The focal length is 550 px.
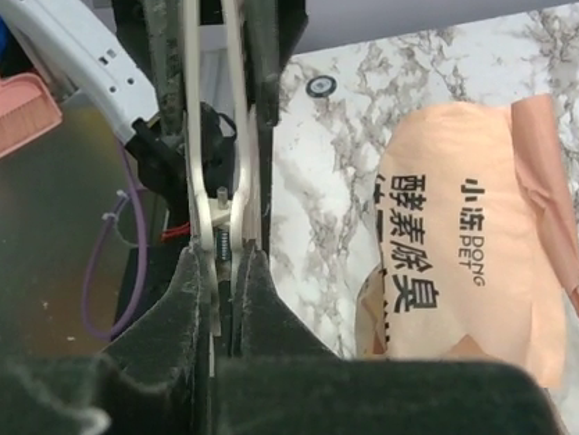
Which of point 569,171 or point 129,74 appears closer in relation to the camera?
point 129,74

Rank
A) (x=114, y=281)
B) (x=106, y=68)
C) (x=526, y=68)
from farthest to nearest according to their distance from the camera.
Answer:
1. (x=526, y=68)
2. (x=114, y=281)
3. (x=106, y=68)

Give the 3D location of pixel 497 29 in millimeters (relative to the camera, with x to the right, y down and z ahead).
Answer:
(264, -238, 695)

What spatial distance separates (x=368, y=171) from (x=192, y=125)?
1.556 ft

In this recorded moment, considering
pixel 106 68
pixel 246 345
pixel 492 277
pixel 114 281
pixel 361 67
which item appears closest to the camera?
pixel 246 345

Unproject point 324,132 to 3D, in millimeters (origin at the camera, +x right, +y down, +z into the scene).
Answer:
(41, -102, 653)

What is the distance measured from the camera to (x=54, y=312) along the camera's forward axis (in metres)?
0.572

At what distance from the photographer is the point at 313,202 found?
1.947 feet

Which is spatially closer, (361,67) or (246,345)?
(246,345)

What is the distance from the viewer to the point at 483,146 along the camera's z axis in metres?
0.344

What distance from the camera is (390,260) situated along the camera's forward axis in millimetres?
312

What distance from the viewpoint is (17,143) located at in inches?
30.09

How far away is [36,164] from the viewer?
0.730 metres

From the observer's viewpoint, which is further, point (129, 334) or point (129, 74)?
point (129, 74)

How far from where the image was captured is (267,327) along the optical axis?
9.1 centimetres

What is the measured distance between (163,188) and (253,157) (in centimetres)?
40.2

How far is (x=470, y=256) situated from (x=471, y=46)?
44.5 cm

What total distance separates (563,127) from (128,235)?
48.6 cm

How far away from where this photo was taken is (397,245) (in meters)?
0.324

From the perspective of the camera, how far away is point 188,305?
0.101 m

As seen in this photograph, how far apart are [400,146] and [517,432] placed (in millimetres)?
340

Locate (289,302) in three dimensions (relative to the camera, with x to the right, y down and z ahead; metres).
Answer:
(-0.001, 0.080, 0.528)

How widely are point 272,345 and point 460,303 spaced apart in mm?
235
